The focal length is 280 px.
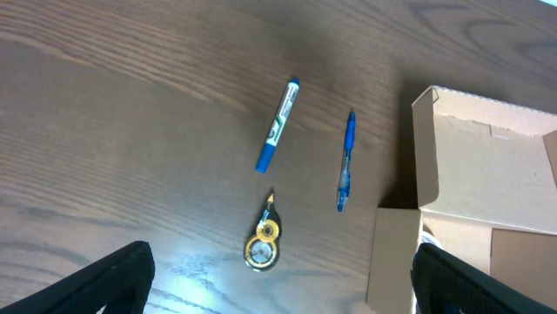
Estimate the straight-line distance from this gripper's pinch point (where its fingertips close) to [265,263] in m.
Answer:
0.286

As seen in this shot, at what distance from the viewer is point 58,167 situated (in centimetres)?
34.9

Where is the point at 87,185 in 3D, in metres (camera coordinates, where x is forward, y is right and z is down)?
(0.352, -0.242, 0.035)

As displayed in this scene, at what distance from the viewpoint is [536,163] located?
342 millimetres

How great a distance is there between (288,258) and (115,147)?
10.53 inches

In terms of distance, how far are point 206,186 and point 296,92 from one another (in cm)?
17.7

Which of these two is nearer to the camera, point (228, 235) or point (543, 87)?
point (228, 235)

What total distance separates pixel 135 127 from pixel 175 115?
0.053 m

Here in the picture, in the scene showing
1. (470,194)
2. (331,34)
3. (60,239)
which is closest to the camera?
(470,194)

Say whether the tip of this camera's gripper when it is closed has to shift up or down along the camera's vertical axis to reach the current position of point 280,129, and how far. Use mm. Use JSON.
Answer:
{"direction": "up", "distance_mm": 71}

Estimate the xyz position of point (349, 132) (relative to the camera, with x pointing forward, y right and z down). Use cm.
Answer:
(40.7, 9.9, -3.6)

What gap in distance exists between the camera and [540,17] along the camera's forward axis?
0.490m

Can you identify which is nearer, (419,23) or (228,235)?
(228,235)

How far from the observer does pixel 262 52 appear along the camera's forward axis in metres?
0.408

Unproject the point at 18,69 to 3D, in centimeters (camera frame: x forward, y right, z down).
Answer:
(35.8, -33.5, -11.2)

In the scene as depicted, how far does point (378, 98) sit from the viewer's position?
0.424 meters

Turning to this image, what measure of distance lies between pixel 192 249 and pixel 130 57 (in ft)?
0.882

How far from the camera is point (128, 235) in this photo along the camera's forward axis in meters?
0.351

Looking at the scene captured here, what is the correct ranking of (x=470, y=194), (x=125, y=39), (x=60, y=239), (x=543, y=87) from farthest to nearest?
(x=543, y=87), (x=125, y=39), (x=60, y=239), (x=470, y=194)

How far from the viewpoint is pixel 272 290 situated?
36.7 cm

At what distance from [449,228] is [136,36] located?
0.522m

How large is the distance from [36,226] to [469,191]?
0.508m

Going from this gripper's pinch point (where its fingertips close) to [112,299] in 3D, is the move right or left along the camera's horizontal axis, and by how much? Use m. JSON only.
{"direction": "left", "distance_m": 0.045}

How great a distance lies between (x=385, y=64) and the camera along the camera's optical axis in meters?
0.434

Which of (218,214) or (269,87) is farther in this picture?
(269,87)

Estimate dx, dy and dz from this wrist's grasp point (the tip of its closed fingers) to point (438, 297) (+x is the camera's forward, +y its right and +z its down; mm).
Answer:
(-14, 47, 7)

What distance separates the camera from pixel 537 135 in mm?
359
